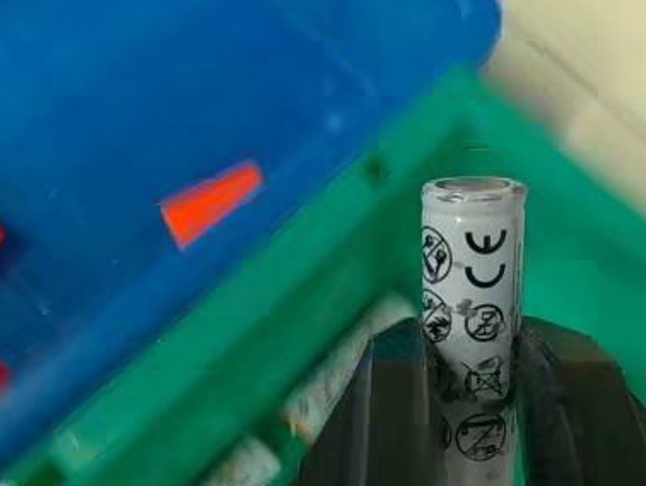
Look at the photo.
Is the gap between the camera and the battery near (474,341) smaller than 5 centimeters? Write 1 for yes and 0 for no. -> 0
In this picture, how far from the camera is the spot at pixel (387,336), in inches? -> Roughly 3.6 inches from the viewpoint.
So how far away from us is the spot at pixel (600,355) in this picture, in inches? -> The camera is 3.1 inches from the spot at pixel (600,355).
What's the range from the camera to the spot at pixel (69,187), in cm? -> Maybe 22.6 centimeters.
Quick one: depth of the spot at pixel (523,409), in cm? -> The spot at pixel (523,409) sits about 8.7 centimeters away.
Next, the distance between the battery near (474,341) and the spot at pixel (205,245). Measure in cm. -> roughly 8.3 centimeters
